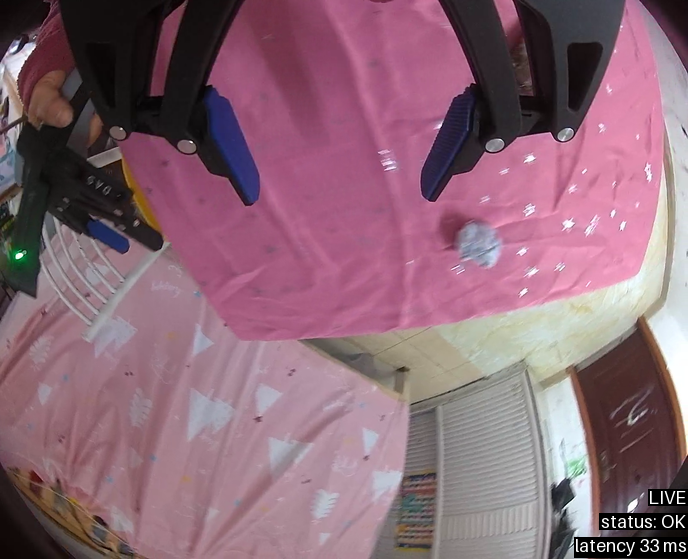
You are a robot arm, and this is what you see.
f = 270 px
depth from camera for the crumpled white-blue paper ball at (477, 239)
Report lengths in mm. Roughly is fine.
184 mm
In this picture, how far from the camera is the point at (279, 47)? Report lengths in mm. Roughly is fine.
133 mm
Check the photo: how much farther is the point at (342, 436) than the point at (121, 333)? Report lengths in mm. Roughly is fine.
299 mm
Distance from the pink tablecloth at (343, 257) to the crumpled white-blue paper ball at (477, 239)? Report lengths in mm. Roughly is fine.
118 mm
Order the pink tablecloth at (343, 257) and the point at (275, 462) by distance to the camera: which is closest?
the pink tablecloth at (343, 257)
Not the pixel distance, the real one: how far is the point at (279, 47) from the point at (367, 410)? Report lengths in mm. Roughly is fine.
1444 mm
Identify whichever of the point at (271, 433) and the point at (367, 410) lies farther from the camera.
the point at (367, 410)
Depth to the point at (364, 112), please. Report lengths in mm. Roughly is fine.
159 mm
